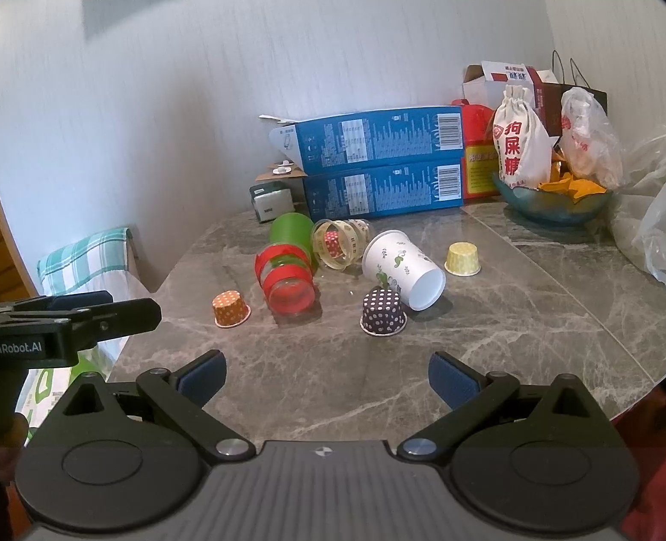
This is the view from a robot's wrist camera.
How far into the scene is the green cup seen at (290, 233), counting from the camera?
About 44.8 centimeters.
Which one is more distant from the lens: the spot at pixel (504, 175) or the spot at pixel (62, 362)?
The spot at pixel (504, 175).
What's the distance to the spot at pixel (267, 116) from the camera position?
About 72.2 centimeters.
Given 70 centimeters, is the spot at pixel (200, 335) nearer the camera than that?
Yep.
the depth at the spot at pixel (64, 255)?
About 75.4 centimeters.
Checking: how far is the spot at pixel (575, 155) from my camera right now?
About 38.6 centimeters.
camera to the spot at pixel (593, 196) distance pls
About 35.5 centimeters.
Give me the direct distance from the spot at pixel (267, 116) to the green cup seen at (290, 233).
About 44.2 centimeters.
